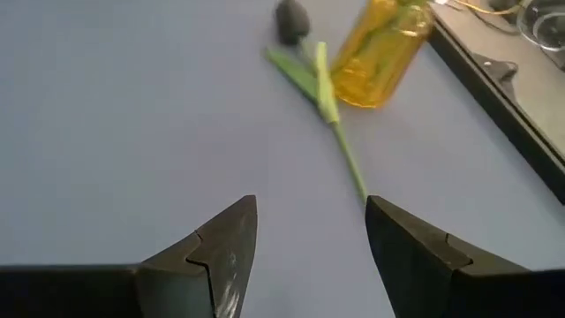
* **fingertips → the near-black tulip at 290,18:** 10 in.
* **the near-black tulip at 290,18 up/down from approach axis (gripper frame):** Up 4 in.
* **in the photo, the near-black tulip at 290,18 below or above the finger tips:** Above.
